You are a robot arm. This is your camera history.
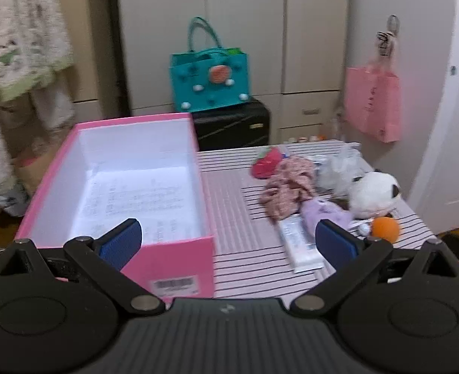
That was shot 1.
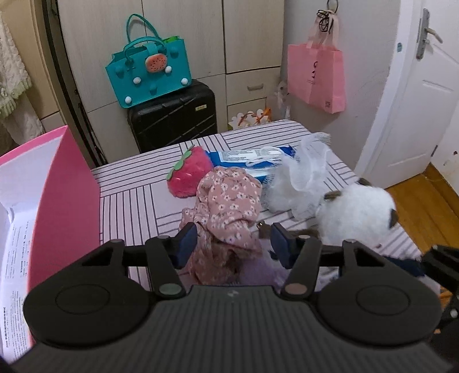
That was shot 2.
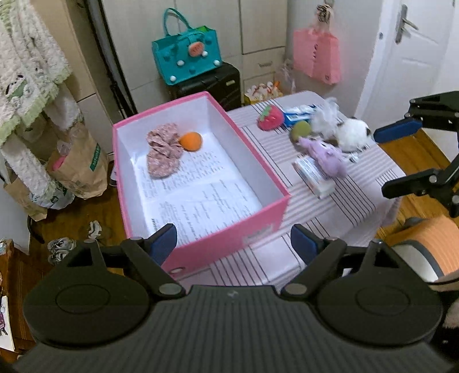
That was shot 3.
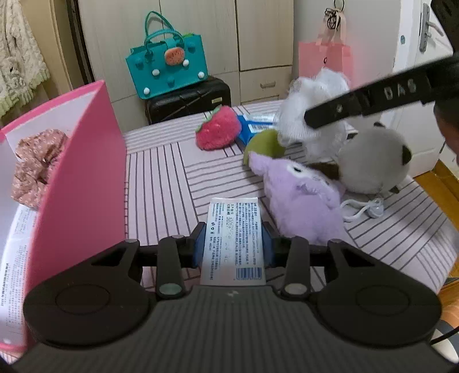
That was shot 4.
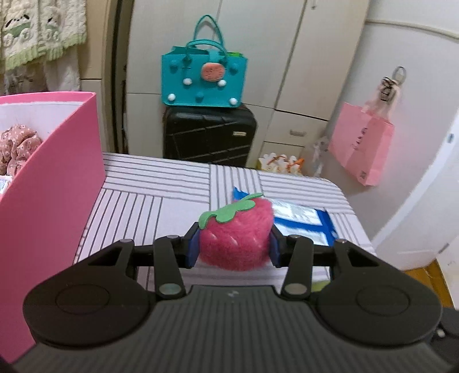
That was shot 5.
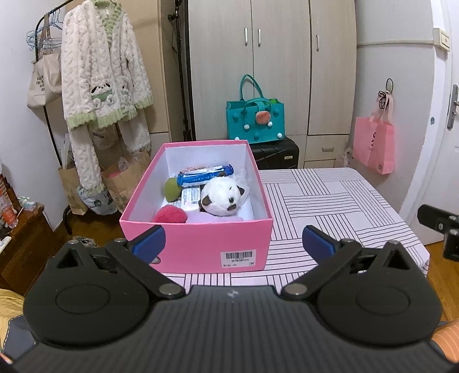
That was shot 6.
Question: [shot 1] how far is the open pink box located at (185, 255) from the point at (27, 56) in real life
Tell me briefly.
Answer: That's roughly 94.7 cm.

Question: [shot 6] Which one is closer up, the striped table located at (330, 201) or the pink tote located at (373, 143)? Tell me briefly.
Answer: That would be the striped table.

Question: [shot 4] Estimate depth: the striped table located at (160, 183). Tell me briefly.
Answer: Roughly 23.6 cm.

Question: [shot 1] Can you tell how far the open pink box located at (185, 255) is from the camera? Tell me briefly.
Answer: Estimated at 24.9 cm.

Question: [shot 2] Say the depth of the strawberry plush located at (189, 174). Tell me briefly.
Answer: I'd say 24.2 cm.

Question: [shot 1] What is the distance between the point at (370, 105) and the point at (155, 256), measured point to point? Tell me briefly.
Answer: Around 109.1 cm.

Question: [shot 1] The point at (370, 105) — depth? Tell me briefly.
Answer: Depth: 102.3 cm.

